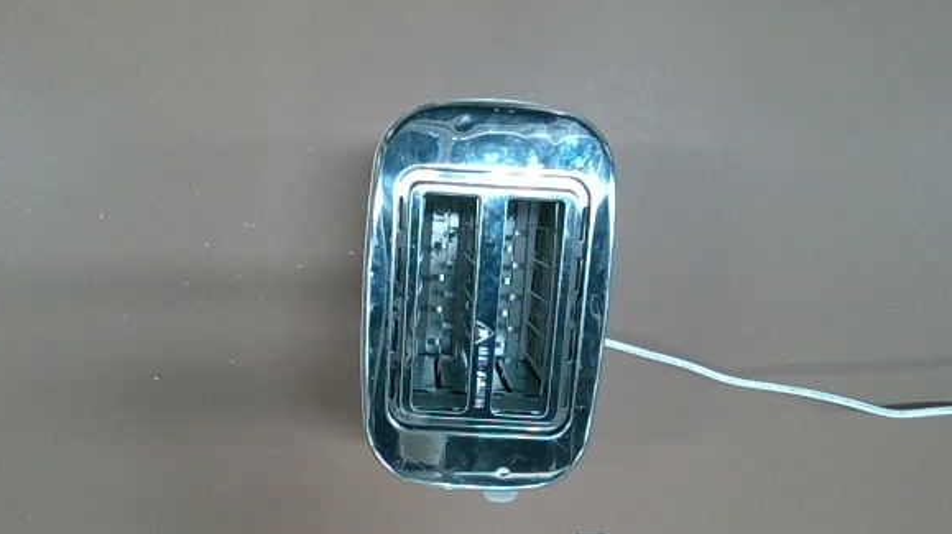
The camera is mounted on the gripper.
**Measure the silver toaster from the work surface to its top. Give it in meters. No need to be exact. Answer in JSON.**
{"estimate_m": 0.18}

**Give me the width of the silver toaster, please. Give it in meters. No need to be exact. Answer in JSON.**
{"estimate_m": 0.16}

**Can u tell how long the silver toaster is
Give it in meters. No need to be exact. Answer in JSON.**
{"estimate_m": 0.25}

